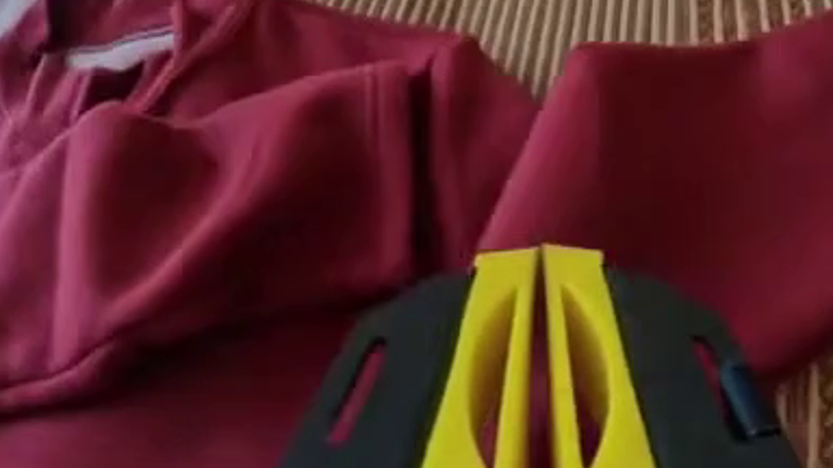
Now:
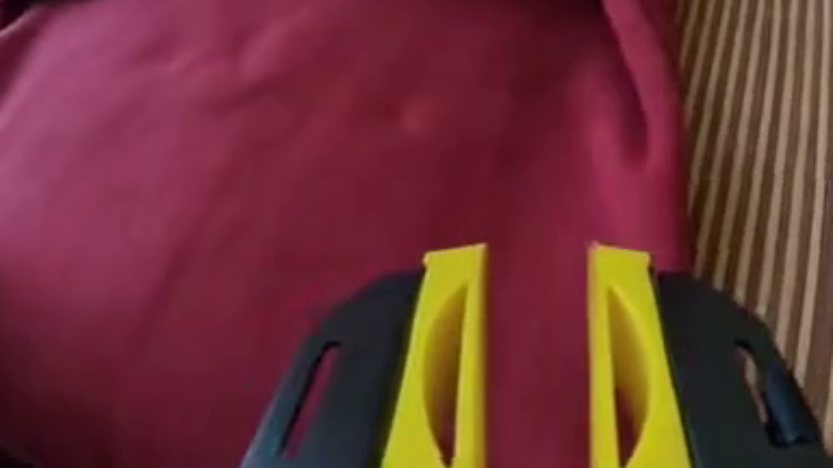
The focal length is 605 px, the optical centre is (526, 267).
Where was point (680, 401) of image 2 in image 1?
moved
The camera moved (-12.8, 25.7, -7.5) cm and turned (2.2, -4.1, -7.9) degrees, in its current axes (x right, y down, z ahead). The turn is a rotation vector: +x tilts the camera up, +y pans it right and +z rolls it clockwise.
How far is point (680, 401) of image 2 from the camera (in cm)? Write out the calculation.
Same point in image 1: it moved, so can't triangulate
Depth by eye ~ 8.6 cm
